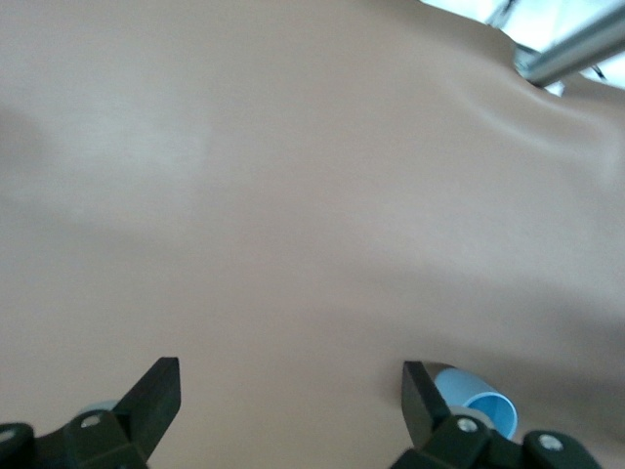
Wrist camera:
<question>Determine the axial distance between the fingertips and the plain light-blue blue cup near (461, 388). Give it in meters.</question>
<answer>Still 0.32 meters.</answer>
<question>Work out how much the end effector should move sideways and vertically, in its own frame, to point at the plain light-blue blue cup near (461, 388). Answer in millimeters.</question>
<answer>It's 203 millimeters right and 165 millimeters down.</answer>
